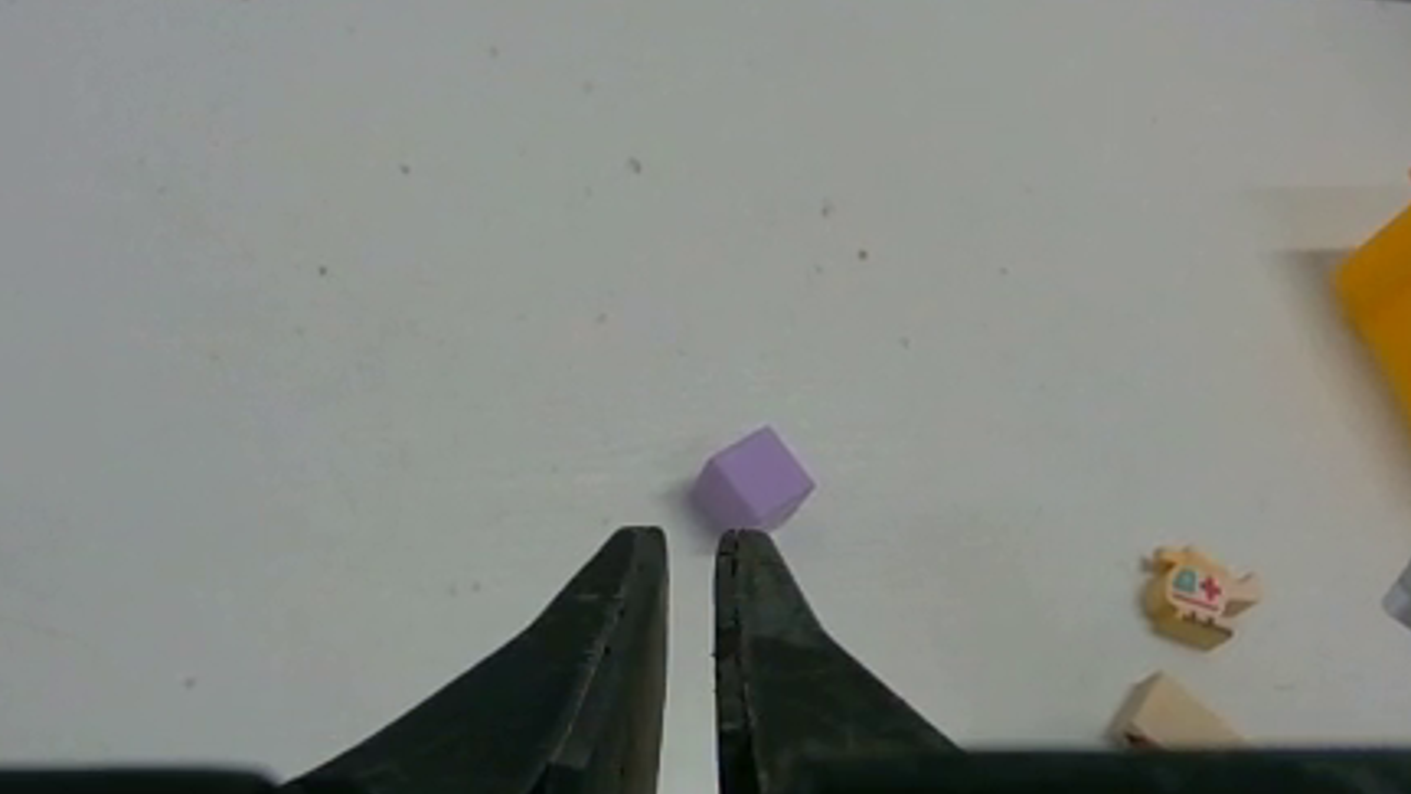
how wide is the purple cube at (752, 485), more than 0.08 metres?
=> no
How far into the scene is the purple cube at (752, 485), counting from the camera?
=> 436 millimetres, roughly.
